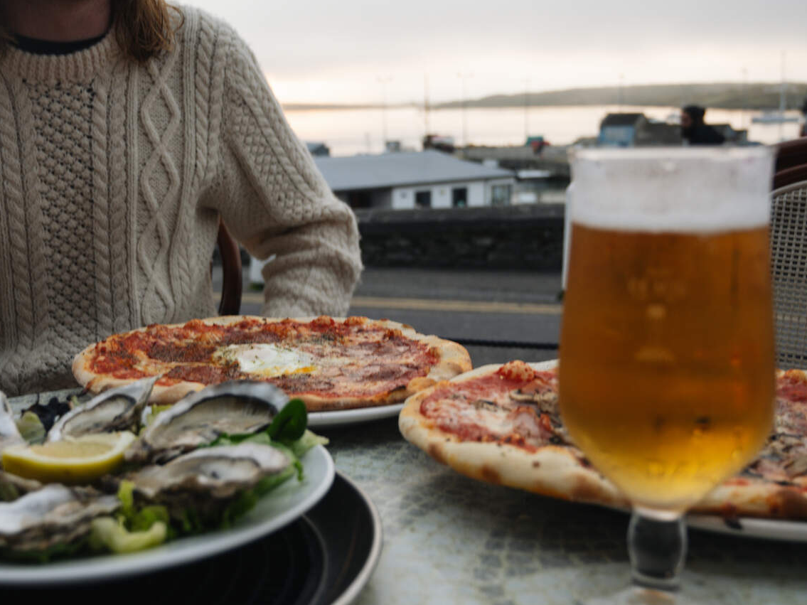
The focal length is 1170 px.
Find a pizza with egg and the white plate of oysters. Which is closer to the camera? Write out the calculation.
Pizza with egg: pixel (276, 357), depth ≈ 91.3 cm
White plate of oysters: pixel (71, 503), depth ≈ 52.2 cm
Comparison: 52.2 < 91.3
Closer: white plate of oysters
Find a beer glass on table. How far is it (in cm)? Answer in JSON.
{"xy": [669, 354], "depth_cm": 47.7}
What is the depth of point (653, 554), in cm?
51.6
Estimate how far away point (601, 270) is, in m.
0.494
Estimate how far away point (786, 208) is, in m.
0.968
